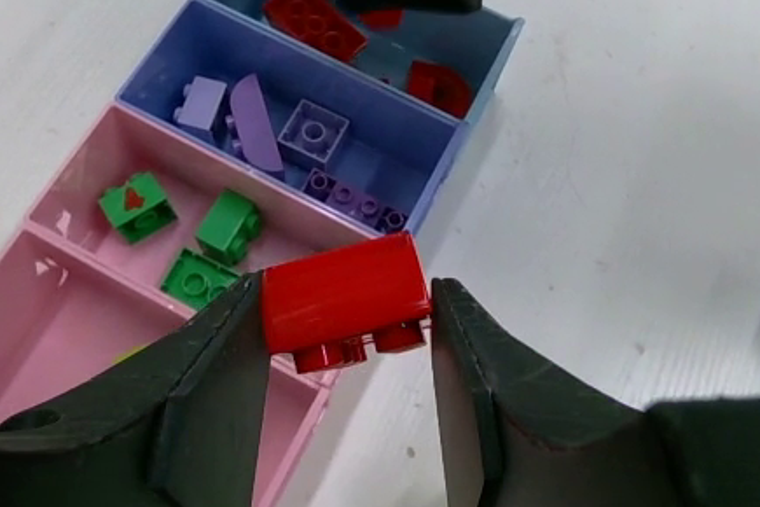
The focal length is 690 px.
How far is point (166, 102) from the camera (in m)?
0.388
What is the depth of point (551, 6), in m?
0.469
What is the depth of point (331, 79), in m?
0.371
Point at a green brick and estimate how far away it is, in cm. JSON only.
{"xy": [233, 224], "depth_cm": 36.5}
